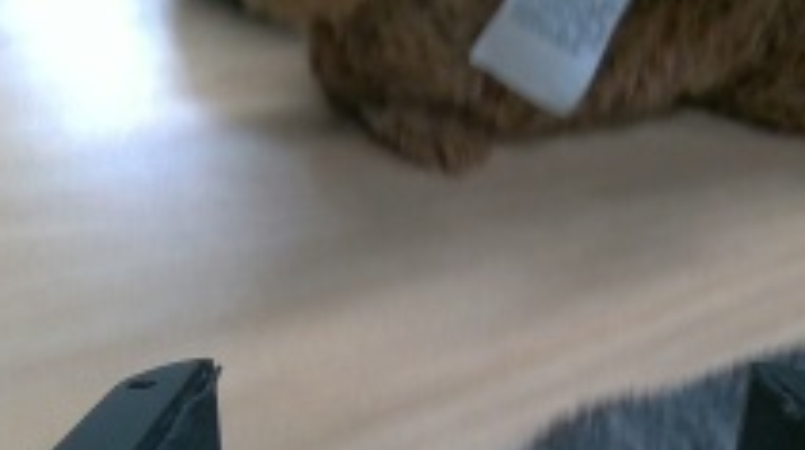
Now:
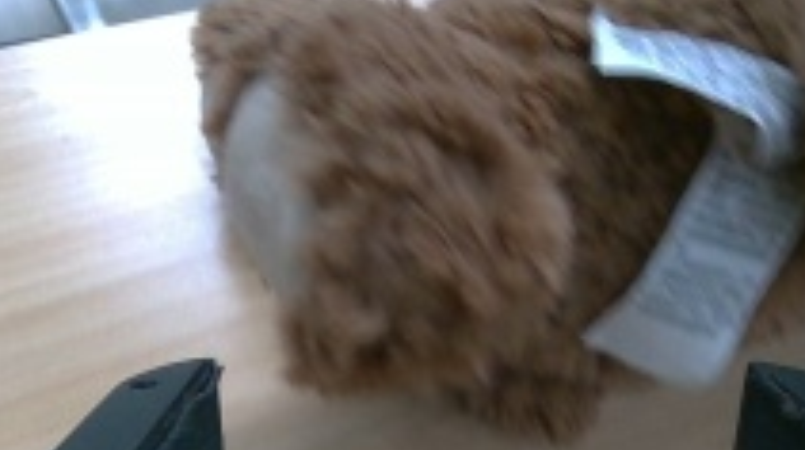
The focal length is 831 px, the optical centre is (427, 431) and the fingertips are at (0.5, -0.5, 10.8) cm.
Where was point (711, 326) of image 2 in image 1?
[575, 42]
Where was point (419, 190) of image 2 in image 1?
out of view
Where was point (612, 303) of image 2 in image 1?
[493, 15]
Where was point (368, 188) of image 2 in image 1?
out of view
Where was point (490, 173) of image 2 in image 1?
out of view
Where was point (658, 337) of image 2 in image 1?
[530, 50]
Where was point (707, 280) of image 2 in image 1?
out of view
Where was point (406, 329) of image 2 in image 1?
out of view
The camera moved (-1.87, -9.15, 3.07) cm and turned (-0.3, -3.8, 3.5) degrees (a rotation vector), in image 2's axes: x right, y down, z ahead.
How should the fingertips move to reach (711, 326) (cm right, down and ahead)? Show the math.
Same point in image 1: (575, 42)
Lens distortion: small
Without the rotation = (575, 42) rotated by (0.3, 3.8, -3.5) degrees = (608, 21)
Parallax in y = 21 - 326 = -305 px
Pixels from centre = 21 - 431 = -410 px
Depth = (focal length × move down - pixels from centre × move ahead) / parallax = (831 × (-9.15) - (-410) × 3.07) / (-305) = (-7603.65 - (-1258.7)) / (-305) = -6344.95 / (-305) = 20.8 cm
Right of the camera = (x - centre x) × depth / focal length = (711 - 427) × 20.8 / 831 = 7.1 cm
Down from the camera = (y - centre y) × depth / focal length = (326 - 431) × 20.8 / 831 = -2.6 cm
Offset = (right, down, depth) - fingertips = (7.1, -2.6, 20.8) - (0.5, -0.5, 10.8) = (6.6, -2.1, 10.0) cm
Between the fingers? no
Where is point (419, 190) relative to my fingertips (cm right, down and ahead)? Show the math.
Same point in image 1: out of view, so can't triangulate
Depth ≈ 15.6 cm
Right of the camera = (x - centre x) × depth / focal length = (419 - 427) × 15.6 / 831 = -0.2 cm
Down from the camera = (y - centre y) × depth / focal length = (190 - 431) × 15.6 / 831 = -4.5 cm
Offset = (right, down, depth) - fingertips = (-0.2, -4.5, 15.6) - (0.5, -0.5, 10.8) = (-0.7, -4.0, 4.8) cm
Between the fingers? no
